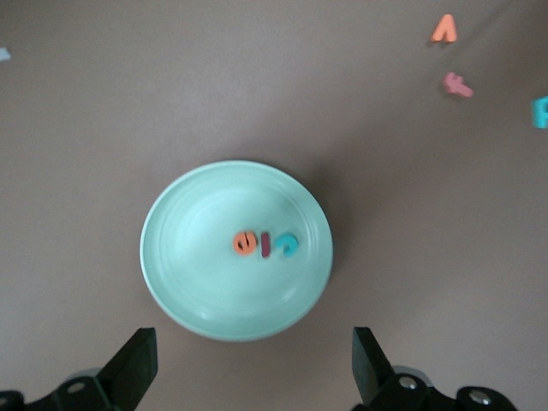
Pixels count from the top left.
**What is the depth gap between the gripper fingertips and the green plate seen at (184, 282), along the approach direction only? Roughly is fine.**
approximately 20 centimeters

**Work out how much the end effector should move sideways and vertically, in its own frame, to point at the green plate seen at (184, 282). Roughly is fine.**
9 centimeters left and 4 centimeters down

